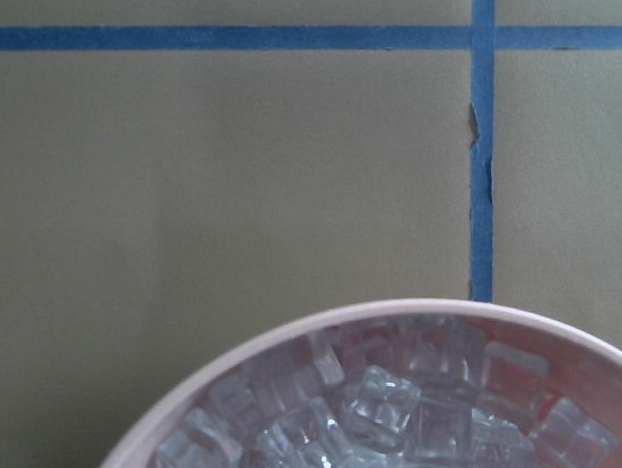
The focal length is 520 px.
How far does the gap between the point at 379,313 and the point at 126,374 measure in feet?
0.472

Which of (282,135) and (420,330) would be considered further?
(282,135)

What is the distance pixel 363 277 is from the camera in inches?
9.04

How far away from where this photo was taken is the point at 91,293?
0.752ft

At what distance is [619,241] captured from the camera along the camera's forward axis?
0.230 m

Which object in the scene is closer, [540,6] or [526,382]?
[526,382]

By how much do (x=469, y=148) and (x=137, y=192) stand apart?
0.146 metres

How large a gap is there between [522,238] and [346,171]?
8.4 cm

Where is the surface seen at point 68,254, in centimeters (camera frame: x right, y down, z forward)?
(-10.5, 0.9, 22.8)

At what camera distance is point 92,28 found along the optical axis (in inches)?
8.77

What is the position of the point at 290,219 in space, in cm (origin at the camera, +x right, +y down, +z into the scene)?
(-0.9, -0.6, 22.8)

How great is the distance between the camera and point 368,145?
0.743 feet

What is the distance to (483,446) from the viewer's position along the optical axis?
17.9cm

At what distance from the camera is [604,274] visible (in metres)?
0.231

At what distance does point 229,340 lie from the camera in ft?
0.757

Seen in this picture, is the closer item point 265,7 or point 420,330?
point 420,330

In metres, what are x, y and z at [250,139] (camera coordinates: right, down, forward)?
(-0.026, -0.041, 0.226)

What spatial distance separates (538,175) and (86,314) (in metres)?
0.208

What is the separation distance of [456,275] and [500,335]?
2.39 inches

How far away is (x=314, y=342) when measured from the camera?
170 millimetres

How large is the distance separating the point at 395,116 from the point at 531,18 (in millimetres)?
74
